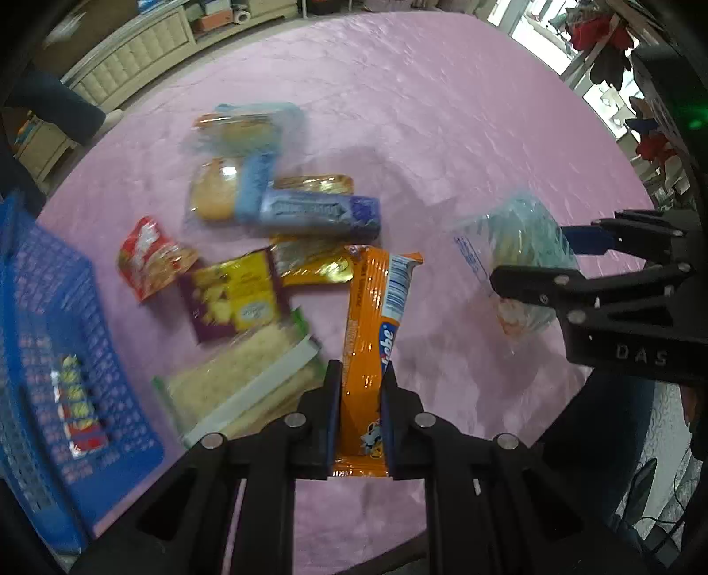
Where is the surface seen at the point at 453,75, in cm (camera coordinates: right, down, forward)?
(12.3, -28.1, 24.3)

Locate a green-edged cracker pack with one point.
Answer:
(248, 381)

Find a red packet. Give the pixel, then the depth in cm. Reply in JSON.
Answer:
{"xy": [150, 256], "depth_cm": 17.5}

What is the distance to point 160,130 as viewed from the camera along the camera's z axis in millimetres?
199

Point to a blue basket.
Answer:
[40,354]

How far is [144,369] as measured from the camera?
0.533 feet

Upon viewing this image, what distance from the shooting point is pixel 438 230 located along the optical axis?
0.679 ft

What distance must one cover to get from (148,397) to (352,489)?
6.76 inches

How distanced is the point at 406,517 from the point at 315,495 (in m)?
0.077

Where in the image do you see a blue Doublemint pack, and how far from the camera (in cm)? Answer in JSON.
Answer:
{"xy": [318, 212], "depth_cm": 18.4}

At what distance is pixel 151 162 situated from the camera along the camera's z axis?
0.654ft

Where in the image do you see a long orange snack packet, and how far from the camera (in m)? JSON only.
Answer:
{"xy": [374, 335], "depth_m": 0.106}

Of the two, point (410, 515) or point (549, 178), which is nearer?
point (410, 515)

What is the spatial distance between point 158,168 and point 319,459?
0.296 metres

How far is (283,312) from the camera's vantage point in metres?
0.186

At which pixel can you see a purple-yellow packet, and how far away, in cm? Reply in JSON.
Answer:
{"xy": [233, 296], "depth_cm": 17.8}

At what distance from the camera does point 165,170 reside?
203 mm

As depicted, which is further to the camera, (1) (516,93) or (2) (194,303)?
(1) (516,93)

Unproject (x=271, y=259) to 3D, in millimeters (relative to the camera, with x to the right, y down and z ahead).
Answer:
(-60, -27, 186)

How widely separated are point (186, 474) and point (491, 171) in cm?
29.9

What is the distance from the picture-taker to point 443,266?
0.202 meters

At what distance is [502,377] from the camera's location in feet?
0.620
